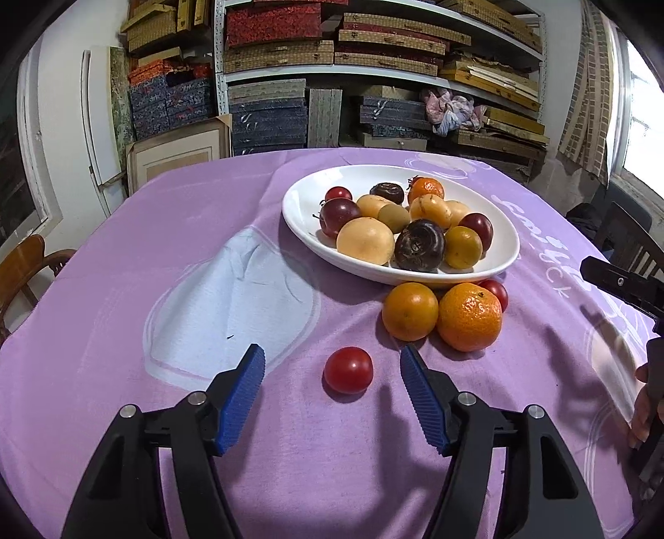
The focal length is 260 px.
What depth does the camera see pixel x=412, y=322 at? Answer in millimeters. 151 mm
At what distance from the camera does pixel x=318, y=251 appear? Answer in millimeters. 190 mm
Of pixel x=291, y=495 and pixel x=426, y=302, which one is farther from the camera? Pixel x=426, y=302
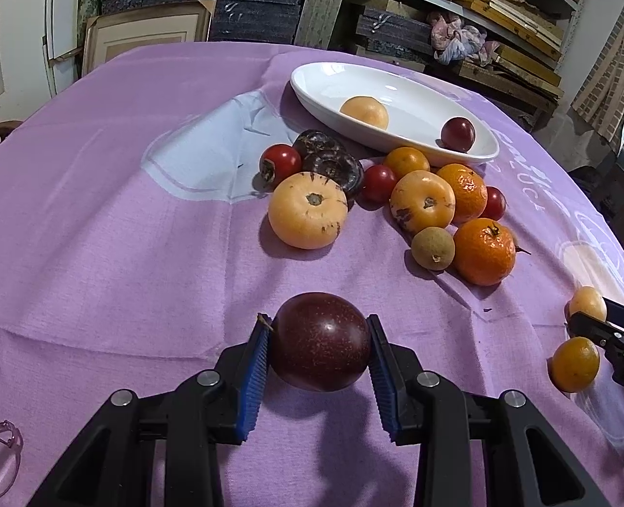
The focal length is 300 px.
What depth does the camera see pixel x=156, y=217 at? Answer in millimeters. 166 mm
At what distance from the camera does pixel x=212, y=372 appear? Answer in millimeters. 77 mm
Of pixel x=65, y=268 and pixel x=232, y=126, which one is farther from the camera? Pixel x=232, y=126
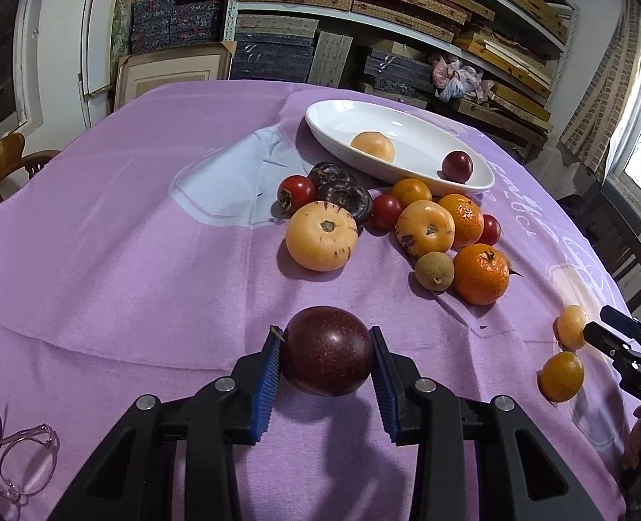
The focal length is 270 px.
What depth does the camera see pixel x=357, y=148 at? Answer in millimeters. 250 mm
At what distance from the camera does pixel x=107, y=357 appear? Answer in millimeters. 106 mm
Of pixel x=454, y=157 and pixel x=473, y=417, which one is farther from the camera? Pixel x=454, y=157
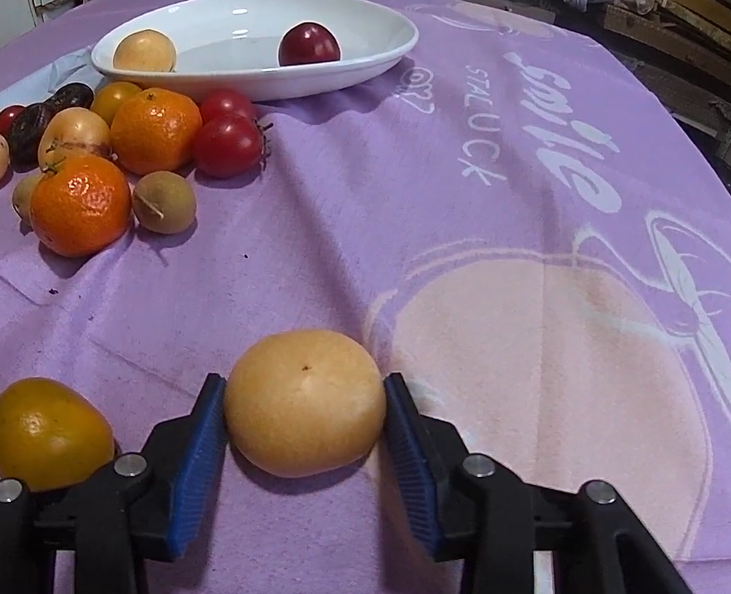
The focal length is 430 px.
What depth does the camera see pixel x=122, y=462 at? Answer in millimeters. 69 mm
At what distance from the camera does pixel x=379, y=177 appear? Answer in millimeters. 207 mm
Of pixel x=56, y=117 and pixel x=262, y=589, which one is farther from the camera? Pixel x=56, y=117
